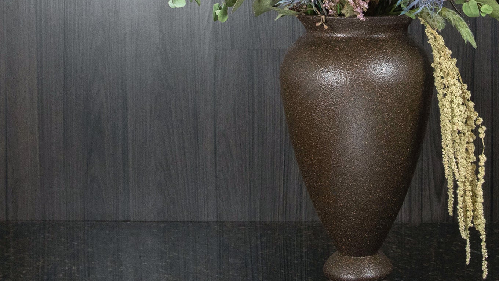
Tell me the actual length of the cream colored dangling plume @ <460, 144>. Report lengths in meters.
0.3 metres.

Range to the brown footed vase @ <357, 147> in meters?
1.3 metres.

